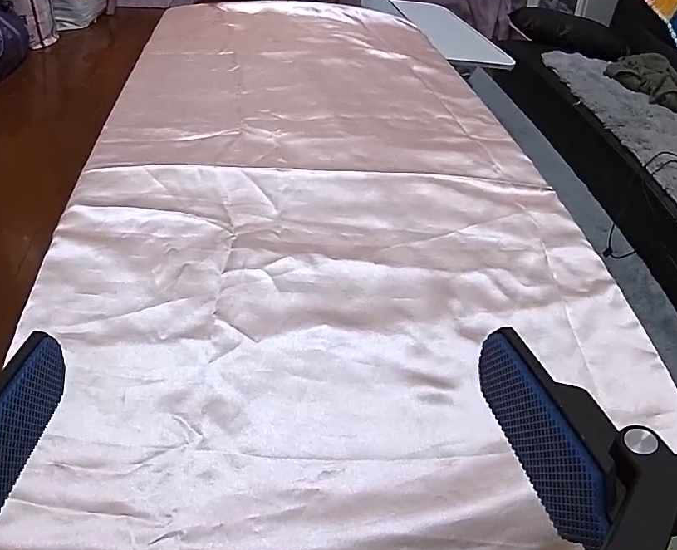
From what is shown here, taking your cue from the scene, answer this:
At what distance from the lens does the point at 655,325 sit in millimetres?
957

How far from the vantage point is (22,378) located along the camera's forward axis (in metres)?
0.086

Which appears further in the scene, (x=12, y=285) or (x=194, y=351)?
(x=12, y=285)

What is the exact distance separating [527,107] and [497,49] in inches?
13.23

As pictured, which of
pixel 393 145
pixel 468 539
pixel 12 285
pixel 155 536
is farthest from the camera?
pixel 12 285

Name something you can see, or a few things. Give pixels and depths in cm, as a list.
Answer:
- pink satin cloth (275, 280): 41.2 cm

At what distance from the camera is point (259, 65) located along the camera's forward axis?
0.730m

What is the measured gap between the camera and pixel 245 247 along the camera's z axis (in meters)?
0.434

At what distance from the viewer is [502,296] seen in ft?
1.412

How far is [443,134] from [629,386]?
393mm

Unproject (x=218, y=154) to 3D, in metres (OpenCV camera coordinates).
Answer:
(-0.129, -0.130, 0.534)

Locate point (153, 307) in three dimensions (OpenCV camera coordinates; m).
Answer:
(-0.140, 0.028, 0.373)

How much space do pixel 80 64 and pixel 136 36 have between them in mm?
356

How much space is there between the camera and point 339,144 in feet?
1.888

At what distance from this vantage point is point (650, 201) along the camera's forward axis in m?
1.057

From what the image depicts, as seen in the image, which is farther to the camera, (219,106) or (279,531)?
(219,106)

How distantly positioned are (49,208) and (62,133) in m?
0.360

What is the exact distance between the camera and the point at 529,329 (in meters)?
0.406
